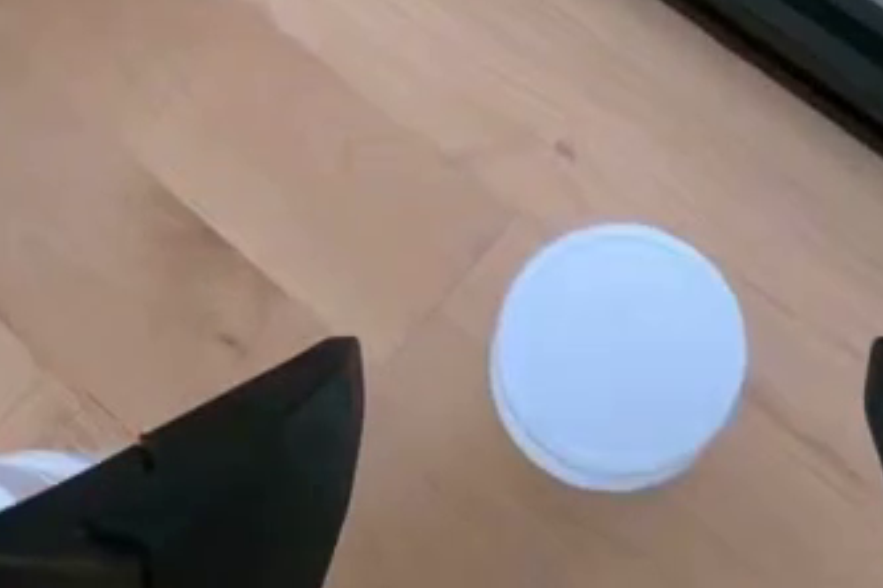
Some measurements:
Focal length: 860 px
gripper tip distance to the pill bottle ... 1.1 cm
